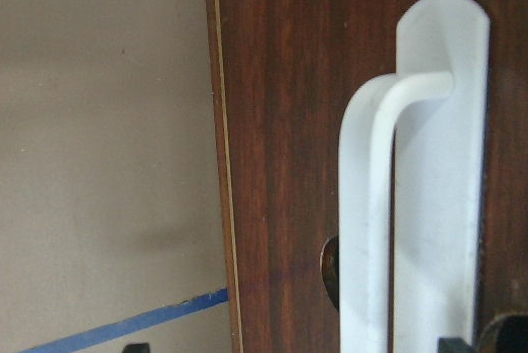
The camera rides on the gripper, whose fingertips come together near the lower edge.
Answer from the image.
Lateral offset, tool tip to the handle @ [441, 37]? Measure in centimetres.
The left/right gap between the gripper fingers and the handle @ [441, 37] measures 4.2 centimeters to the right.
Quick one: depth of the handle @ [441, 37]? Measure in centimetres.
The depth of the handle @ [441, 37] is 13.5 centimeters.
